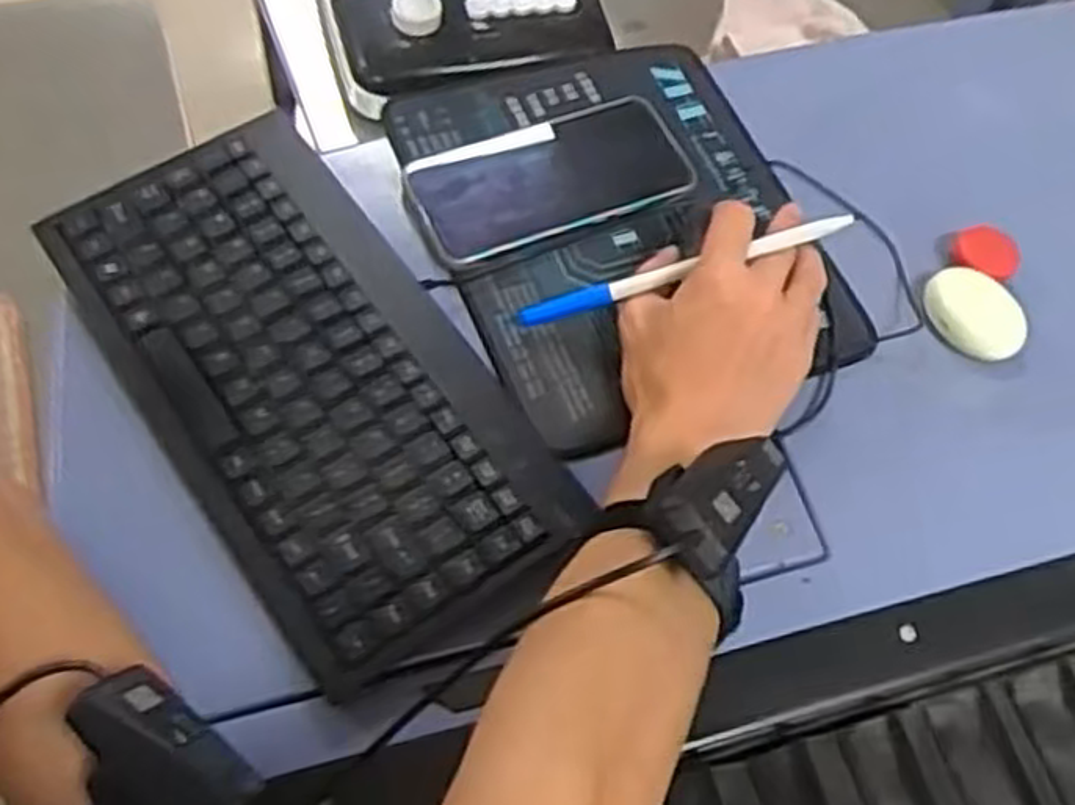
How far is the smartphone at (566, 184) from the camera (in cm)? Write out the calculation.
Edges: (421, 223), (676, 140)
Actual span across the view ≈ 15.4 cm
Span in pixels = √((676 − 421)² + (223 − 140)²) = 268 px
Focal length ≈ 1070 px
Distance = focal length × actual span ÷ span in pixels = 1070 × 15.4 ÷ 268 = 61.5 cm
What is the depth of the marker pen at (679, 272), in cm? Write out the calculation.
Edges: (514, 321), (854, 221)
Actual span across the view ≈ 18.0 cm
Span in pixels = √((854 − 514)² + (321 − 221)²) = 354 px
Distance = focal length × actual span ÷ span in pixels = 1070 × 18.0 ÷ 354 = 54.4 cm
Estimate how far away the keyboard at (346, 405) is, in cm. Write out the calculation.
Edges: (160, 163), (462, 621)
Actual span across the view ≈ 26.8 cm
Span in pixels = √((462 − 160)² + (621 − 163)²) = 549 px
Distance = focal length × actual span ÷ span in pixels = 1070 × 26.8 ÷ 549 = 52.2 cm
